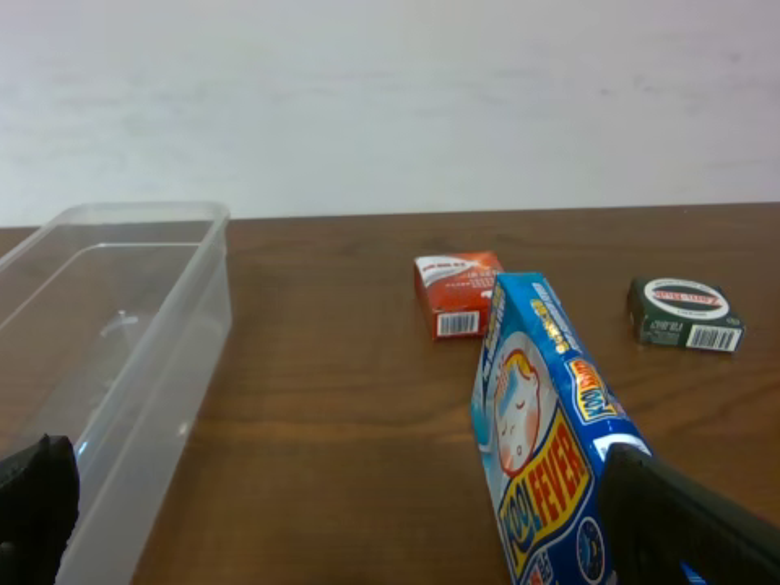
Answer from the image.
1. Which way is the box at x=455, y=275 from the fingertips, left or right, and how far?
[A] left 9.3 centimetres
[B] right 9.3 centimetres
[B]
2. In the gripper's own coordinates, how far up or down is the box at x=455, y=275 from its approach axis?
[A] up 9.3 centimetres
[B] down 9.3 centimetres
[B]
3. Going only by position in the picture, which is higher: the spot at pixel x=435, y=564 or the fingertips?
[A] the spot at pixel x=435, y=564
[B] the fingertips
[B]
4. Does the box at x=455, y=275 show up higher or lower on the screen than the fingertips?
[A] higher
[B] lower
[A]
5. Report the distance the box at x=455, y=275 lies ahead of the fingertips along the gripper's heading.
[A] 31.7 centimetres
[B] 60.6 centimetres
[A]
